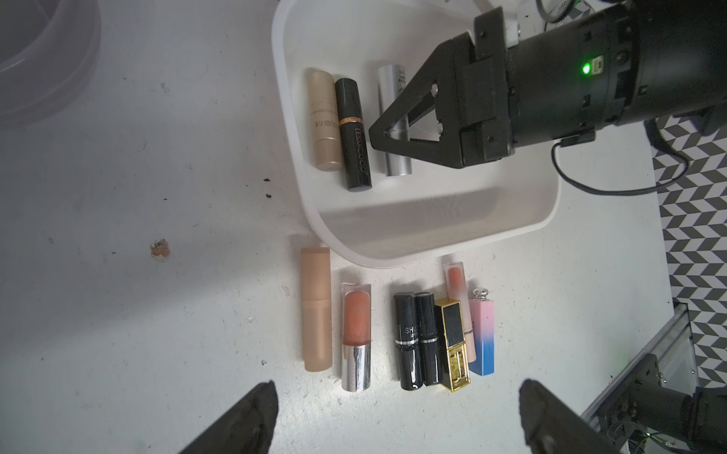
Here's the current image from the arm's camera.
**Check the distance from my fingertips to the black lipstick at (352, 133).**
approximately 0.178 m

**Would the hand remain short of the beige-gold lipstick at (323, 122) following a 0.08 m forward move along its axis?**
yes

**What's the offset between my fingertips and the silver lipstick at (387, 90), per axis of my own frame?**
right by 0.002 m, up by 0.100 m, forward by 0.190 m

**Based on the hand-eye camera, up or down to aim at the beige-gold lipstick at (323, 122)?**
up

**Is the gripper currently to the right of the beige-gold lipstick at (323, 122), so that it must move left?**
yes

